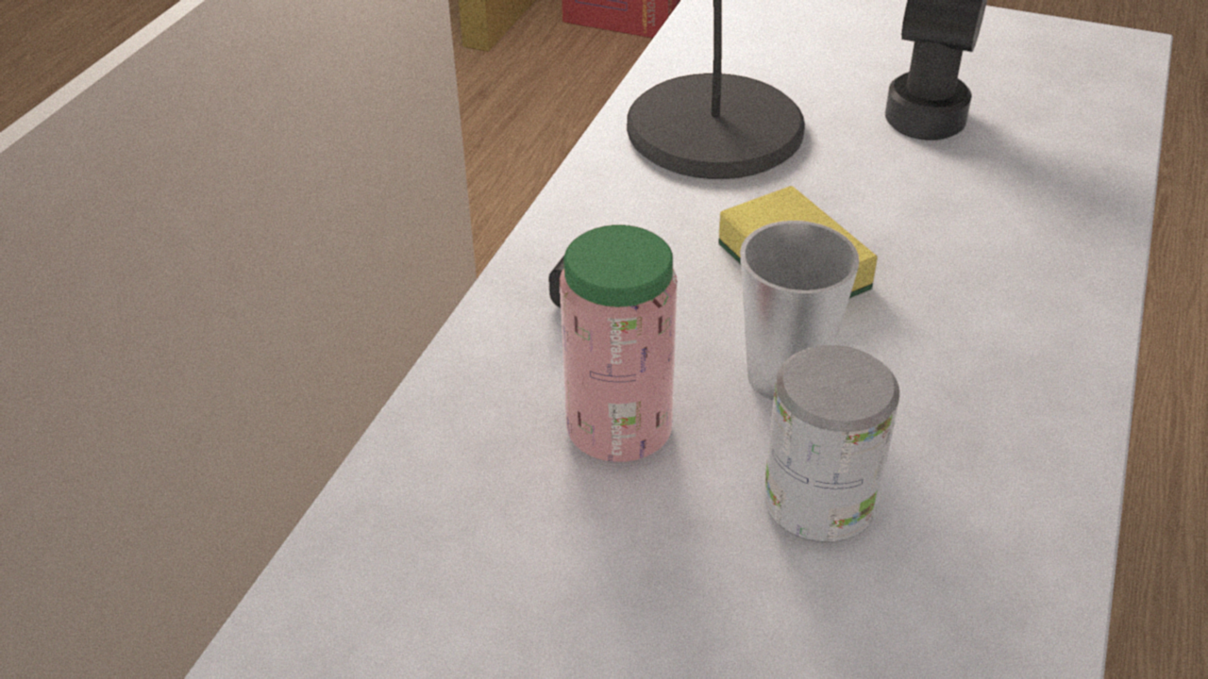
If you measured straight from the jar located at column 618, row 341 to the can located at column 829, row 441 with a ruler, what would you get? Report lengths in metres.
Approximately 0.142 m

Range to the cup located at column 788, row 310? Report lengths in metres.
Approximately 0.825 m

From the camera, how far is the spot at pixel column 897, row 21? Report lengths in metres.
Approximately 1.316 m

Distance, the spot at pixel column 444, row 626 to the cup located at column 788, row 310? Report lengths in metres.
Approximately 0.299 m

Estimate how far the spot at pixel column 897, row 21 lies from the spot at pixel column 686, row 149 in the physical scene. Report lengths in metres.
Approximately 0.356 m

